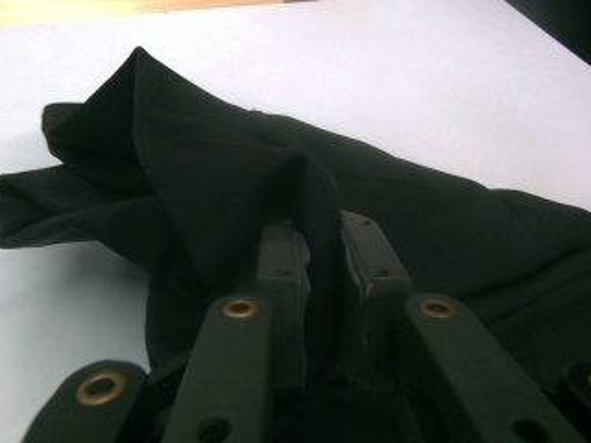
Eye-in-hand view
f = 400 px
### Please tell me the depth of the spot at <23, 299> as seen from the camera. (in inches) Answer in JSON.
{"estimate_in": 5.6}

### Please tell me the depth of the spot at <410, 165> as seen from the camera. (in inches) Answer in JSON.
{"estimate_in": 9.6}

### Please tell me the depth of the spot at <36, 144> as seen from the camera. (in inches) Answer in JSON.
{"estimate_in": 7.1}

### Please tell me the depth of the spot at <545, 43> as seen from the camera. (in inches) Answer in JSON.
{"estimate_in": 17.5}

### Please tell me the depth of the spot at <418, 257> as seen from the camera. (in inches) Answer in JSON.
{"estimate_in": 8.4}

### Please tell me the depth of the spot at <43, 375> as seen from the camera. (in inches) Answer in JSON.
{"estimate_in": 5.2}

